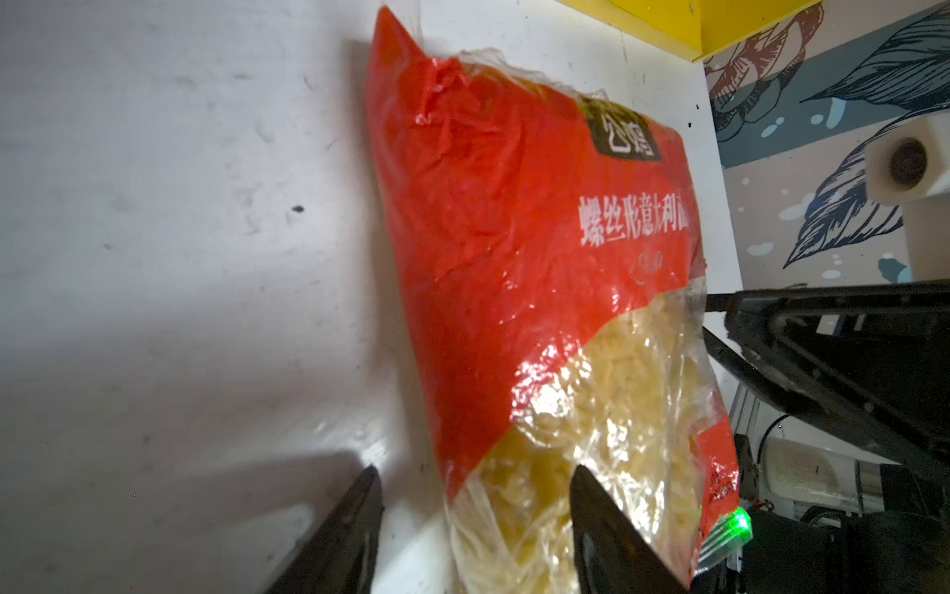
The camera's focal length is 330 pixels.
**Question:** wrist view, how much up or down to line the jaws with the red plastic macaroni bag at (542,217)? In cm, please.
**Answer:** up: 6.3

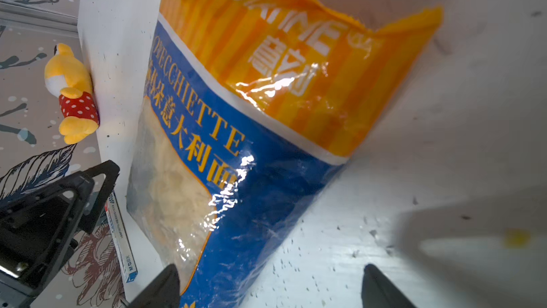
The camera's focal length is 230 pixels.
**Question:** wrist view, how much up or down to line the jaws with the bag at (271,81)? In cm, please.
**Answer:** up: 6.9

